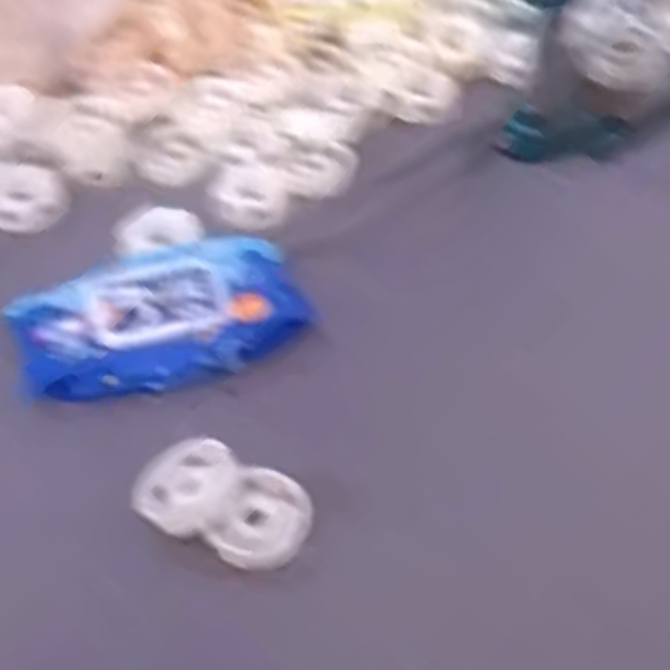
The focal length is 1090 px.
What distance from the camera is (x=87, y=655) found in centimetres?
72.7

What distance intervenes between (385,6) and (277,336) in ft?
1.345

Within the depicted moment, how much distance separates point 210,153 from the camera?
94.2 centimetres

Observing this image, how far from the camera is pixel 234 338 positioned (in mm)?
773

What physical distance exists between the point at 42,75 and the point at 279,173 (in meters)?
0.226

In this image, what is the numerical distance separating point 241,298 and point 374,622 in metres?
0.249

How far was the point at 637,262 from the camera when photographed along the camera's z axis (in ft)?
2.929

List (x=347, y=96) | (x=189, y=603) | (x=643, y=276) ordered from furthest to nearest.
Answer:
(x=347, y=96), (x=643, y=276), (x=189, y=603)

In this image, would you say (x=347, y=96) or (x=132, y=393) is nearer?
(x=132, y=393)

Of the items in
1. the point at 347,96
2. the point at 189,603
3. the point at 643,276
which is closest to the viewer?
the point at 189,603

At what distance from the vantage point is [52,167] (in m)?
0.897

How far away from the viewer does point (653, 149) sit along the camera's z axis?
0.944 metres

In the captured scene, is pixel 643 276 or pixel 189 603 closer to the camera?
pixel 189 603

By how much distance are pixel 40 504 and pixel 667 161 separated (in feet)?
1.925

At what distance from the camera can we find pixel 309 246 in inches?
33.27

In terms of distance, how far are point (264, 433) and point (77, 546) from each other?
0.485ft

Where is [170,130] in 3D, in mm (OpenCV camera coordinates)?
(-143, -177, 945)

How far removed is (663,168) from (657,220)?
0.055 m

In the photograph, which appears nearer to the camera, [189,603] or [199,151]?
[189,603]

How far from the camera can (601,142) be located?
0.943m

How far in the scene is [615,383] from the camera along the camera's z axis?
33.30 inches

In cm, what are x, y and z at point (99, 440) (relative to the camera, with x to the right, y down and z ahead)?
(-16.1, 7.2, 74.4)

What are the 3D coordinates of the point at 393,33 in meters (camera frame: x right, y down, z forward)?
(0.055, -0.283, 1.031)
